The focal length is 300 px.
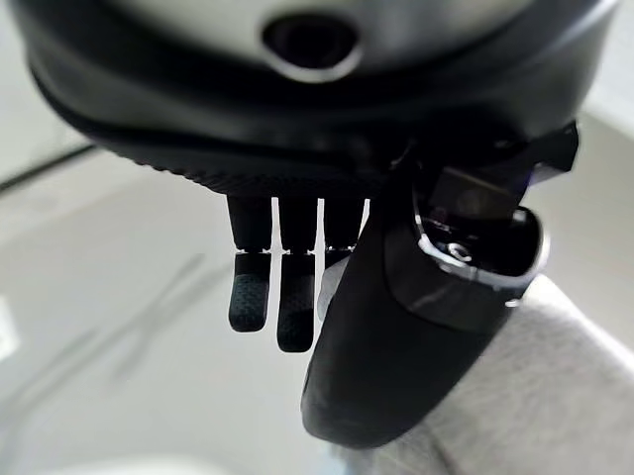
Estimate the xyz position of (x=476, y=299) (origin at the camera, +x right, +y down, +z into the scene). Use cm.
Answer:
(3.0, 1.0, 6.2)

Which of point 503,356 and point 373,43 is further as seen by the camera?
point 503,356

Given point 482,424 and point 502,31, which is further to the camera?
point 482,424

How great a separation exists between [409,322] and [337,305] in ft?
0.065

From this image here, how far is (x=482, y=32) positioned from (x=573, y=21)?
0.013 m

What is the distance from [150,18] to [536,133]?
6.9 cm

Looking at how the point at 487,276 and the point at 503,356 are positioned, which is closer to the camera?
the point at 487,276

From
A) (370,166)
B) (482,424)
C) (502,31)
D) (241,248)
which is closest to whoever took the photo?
(502,31)

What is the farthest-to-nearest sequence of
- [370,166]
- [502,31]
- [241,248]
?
[241,248]
[370,166]
[502,31]

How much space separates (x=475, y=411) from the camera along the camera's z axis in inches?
3.96

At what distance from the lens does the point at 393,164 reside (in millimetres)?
67

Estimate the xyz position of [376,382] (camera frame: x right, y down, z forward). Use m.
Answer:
(0.013, 0.037, 0.082)

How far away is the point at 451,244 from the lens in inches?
2.49

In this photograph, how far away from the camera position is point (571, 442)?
12.2cm

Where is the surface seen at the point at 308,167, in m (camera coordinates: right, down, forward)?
(-0.005, -0.019, 0.072)

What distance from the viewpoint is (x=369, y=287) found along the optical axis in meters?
0.069

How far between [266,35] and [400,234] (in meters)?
0.043

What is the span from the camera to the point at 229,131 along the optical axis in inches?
2.45

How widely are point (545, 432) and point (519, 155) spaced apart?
0.430 feet

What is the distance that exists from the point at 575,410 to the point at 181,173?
0.171 m

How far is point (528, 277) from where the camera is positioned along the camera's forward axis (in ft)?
0.198

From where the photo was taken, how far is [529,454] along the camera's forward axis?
109 mm

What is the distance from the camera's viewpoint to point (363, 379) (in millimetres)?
83
